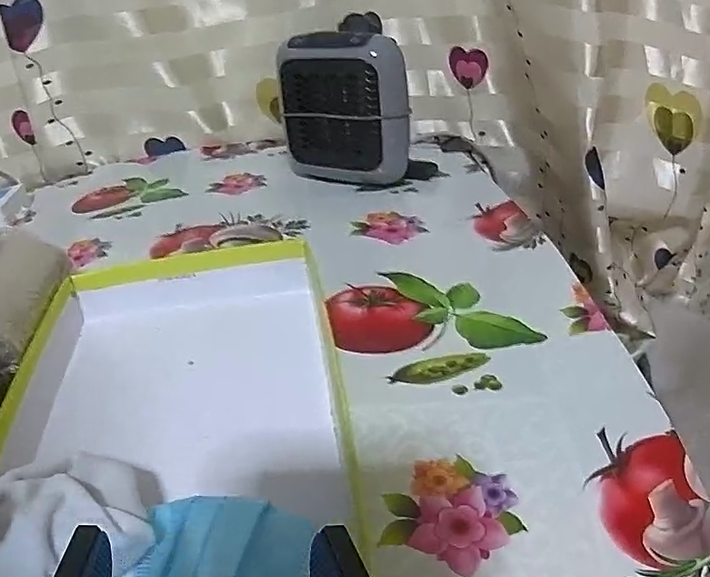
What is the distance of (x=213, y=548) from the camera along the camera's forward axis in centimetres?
15.2

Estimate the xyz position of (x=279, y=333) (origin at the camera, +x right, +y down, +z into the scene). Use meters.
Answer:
(-0.042, 0.025, 0.307)

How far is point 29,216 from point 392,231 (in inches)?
14.98

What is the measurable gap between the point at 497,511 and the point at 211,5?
0.542m

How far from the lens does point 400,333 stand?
1.011 feet

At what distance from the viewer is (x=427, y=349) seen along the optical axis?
295 millimetres

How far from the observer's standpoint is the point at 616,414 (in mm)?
247

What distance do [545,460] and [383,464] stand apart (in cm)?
7.3

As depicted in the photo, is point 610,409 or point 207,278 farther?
point 207,278

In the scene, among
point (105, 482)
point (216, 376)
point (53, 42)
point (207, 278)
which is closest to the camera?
point (105, 482)

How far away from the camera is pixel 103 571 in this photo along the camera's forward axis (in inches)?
3.71

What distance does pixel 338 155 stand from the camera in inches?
19.00

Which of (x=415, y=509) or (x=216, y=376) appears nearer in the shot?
(x=415, y=509)

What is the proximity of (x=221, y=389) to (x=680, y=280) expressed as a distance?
0.693m

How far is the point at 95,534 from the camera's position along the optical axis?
0.314ft

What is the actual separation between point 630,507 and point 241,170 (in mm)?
470

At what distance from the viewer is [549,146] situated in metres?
0.575

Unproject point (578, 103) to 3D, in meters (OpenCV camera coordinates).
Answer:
(0.225, -0.185, 0.497)

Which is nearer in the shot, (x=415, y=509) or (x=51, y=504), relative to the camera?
(x=51, y=504)

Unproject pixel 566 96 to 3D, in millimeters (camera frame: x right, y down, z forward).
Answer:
(218, -194, 508)

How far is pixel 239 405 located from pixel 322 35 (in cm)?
33.5

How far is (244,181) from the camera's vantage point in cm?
52.7

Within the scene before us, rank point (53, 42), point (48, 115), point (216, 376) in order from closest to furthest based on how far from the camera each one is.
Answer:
point (216, 376) < point (53, 42) < point (48, 115)
